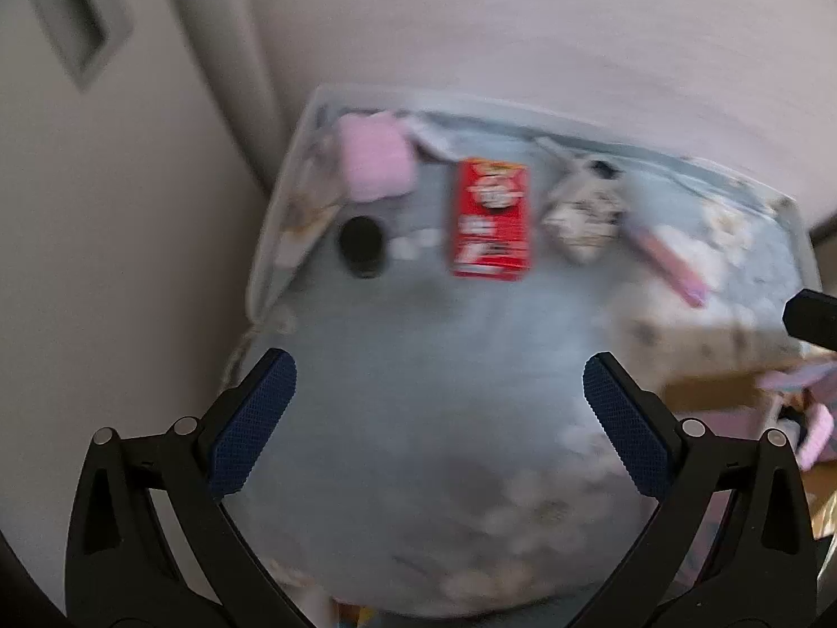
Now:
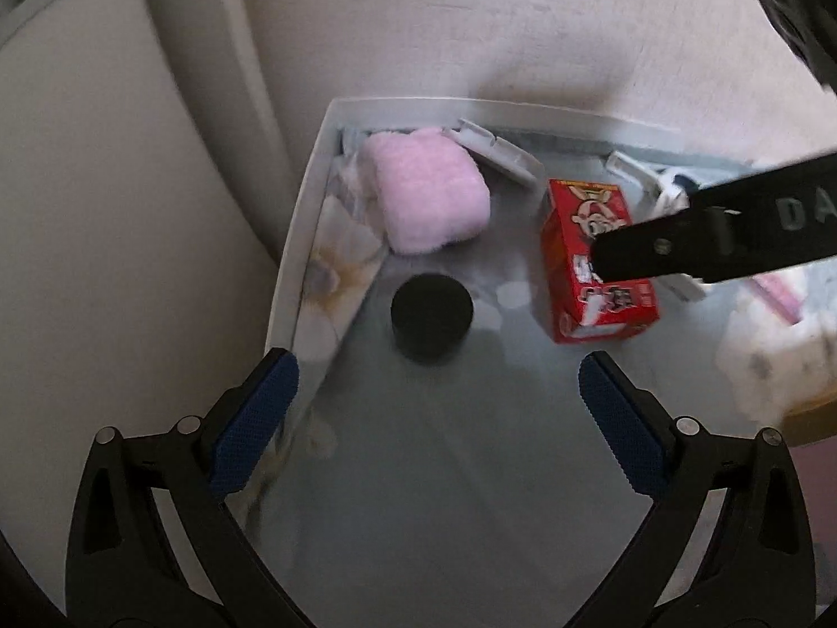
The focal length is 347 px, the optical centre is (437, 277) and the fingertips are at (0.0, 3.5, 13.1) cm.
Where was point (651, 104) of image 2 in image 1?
[576, 102]
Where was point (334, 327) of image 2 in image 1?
[302, 247]
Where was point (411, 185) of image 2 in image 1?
[363, 156]
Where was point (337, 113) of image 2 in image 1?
[320, 94]
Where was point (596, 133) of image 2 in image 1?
[523, 122]
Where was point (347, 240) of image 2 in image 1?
[317, 190]
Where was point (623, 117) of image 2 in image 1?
[549, 111]
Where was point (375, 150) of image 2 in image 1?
[342, 129]
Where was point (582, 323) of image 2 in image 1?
[459, 260]
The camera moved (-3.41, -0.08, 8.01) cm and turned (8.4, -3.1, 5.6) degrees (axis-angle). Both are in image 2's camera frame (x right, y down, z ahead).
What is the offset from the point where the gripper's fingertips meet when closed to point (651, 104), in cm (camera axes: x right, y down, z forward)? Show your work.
Same point in image 1: (576, 102)
Lens distortion: too large to triangulate
Estimated depth ≈ 19.6 cm
Right of the camera ≈ 15.8 cm
Down from the camera ≈ -12.7 cm
From the fingertips = (right, down, depth) - fingertips = (15.8, -12.7, 19.6) - (0.0, 3.5, 13.1) = (15.8, -16.2, 6.5) cm
Between the fingers? no
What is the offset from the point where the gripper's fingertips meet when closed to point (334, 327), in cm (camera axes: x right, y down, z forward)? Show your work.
Same point in image 1: (302, 247)
Lens distortion: too large to triangulate
Estimated depth ≈ 15.5 cm
Right of the camera ≈ -4.8 cm
Down from the camera ≈ 2.3 cm
From the fingertips = (right, down, depth) - fingertips = (-4.8, 2.3, 15.5) - (0.0, 3.5, 13.1) = (-4.8, -1.2, 2.4) cm
Between the fingers? no
